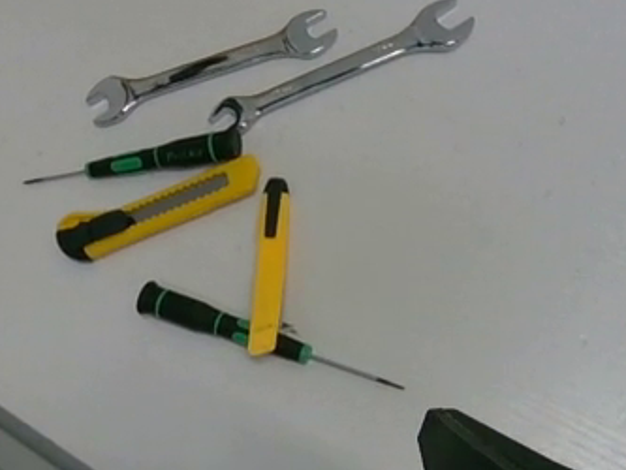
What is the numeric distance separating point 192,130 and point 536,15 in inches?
7.67

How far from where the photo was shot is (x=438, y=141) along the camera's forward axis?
401mm

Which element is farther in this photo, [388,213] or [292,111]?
[292,111]

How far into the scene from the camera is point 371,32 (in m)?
0.44

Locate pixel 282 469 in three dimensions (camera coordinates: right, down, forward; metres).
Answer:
(-0.015, 0.115, 0.356)

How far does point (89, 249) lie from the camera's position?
0.42 m

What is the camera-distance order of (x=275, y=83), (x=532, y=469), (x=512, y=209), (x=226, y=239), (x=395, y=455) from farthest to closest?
1. (x=275, y=83)
2. (x=226, y=239)
3. (x=512, y=209)
4. (x=395, y=455)
5. (x=532, y=469)

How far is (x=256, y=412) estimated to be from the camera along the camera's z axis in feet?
1.21

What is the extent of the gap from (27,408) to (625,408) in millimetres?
306

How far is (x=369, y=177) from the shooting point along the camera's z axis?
402 mm

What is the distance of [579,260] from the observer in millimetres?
362

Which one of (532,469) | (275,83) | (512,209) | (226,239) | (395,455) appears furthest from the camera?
(275,83)

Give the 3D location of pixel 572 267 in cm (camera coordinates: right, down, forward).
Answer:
(11.9, 1.6, 36.1)

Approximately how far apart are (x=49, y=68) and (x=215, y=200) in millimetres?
171

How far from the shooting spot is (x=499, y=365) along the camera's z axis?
13.84 inches

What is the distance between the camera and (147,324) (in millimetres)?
401

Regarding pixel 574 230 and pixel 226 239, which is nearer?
pixel 574 230

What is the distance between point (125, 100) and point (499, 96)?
0.712 feet

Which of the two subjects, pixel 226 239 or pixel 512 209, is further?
pixel 226 239

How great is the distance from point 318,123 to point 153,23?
14.1 centimetres

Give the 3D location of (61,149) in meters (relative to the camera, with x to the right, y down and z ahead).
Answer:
(-0.160, -0.055, 0.460)

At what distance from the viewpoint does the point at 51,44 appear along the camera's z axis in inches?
19.50

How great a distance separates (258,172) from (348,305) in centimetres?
9.2
